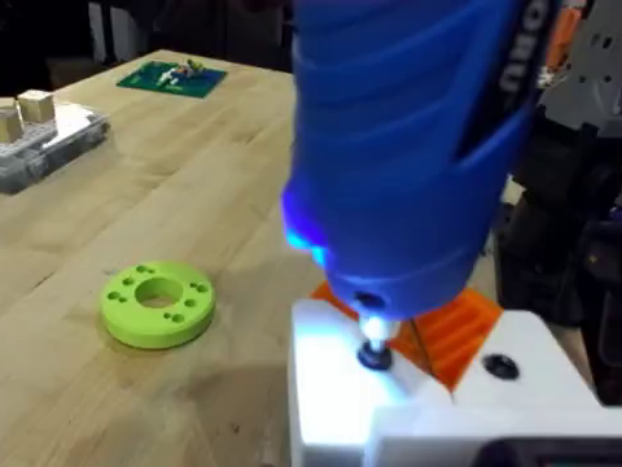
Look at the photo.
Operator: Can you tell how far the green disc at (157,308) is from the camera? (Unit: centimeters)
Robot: approx. 37.6 cm
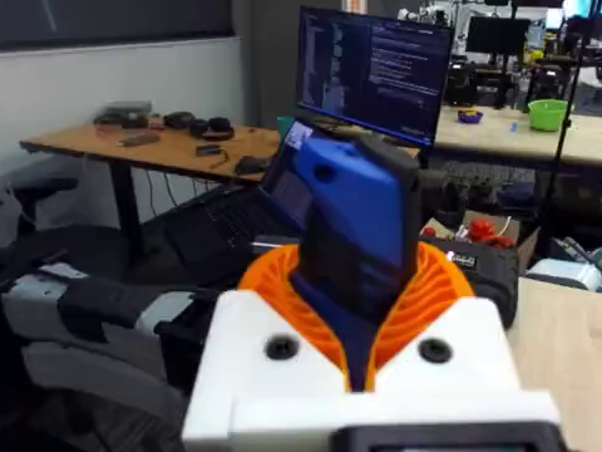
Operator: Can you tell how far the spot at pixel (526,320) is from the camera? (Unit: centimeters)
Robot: approx. 69.2 cm
